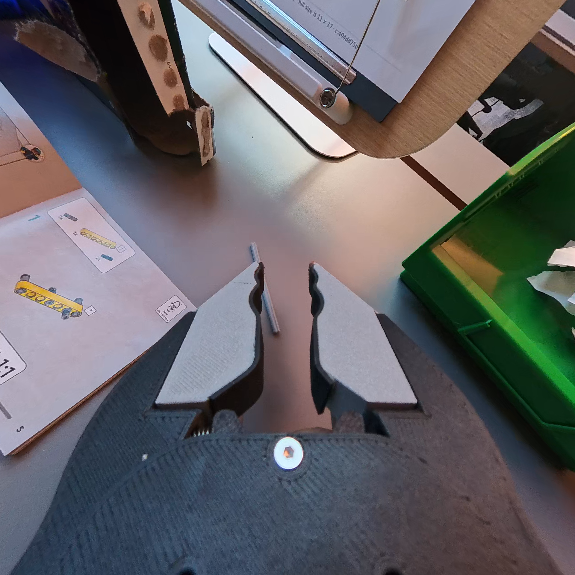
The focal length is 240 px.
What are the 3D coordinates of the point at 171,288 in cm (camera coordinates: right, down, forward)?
(-7.5, 0.0, 15.7)

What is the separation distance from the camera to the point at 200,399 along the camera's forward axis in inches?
2.50

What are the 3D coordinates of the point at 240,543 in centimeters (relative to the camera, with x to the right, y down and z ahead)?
(-0.8, 4.1, 3.9)

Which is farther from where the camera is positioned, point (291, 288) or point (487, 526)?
point (291, 288)

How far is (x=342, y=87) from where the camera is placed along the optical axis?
17.4 cm

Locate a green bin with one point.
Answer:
(497, 295)

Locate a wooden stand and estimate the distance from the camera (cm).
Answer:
(446, 99), 15.7 cm

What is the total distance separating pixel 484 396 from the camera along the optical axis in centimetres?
18.6

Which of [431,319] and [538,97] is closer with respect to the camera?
[431,319]

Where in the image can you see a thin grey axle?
[266,292]

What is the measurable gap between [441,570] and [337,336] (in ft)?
0.178

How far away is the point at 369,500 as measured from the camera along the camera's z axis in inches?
1.71

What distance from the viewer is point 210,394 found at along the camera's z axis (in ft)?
0.213

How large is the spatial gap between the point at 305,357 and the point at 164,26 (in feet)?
0.666

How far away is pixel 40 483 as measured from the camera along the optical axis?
108mm

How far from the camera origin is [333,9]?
0.163 m

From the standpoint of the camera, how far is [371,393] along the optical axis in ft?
0.216

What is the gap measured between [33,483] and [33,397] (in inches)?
1.43

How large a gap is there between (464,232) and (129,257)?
315 mm

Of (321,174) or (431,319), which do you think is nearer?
(431,319)

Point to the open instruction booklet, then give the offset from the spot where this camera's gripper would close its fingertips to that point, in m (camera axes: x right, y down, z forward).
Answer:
(78, 298), offset (-0.121, 0.021, -0.013)
